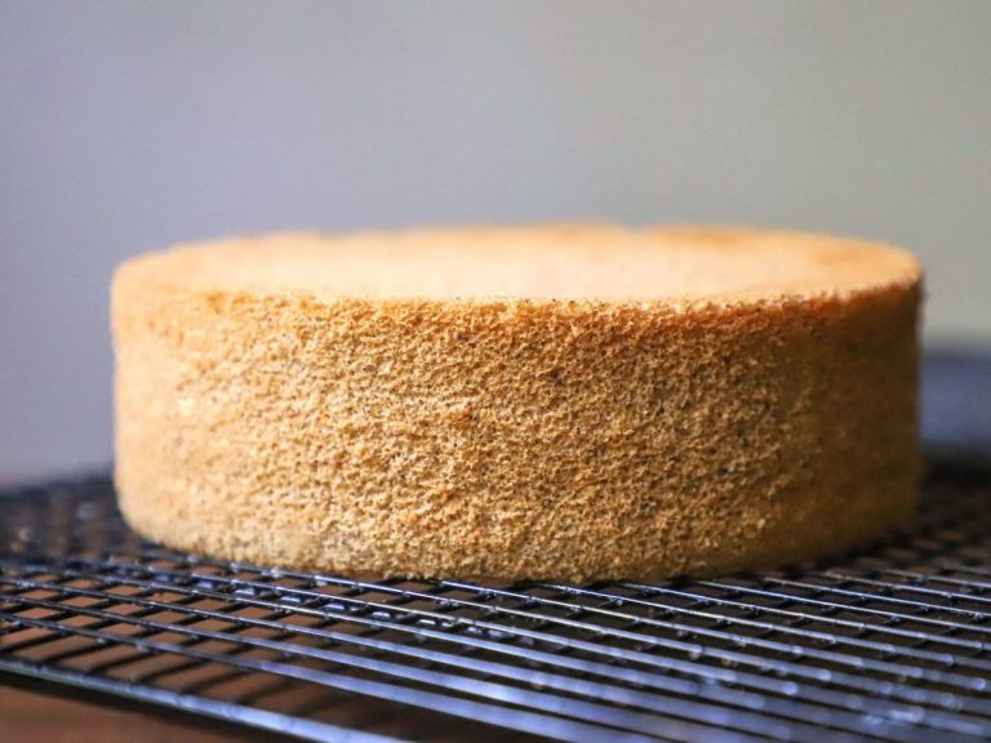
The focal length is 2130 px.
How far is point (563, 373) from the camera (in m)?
0.513
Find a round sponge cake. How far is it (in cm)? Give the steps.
Location: (519, 400)
Endpoints: (119, 400), (912, 400)
Size in pixels = 912 - 119 = 793 px
True size ≈ 19.7 cm
Depth = focal length * true size / size in pixels = 2130 * 19.7 / 793 = 52.9 cm
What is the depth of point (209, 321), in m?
0.541
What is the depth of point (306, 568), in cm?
53.4
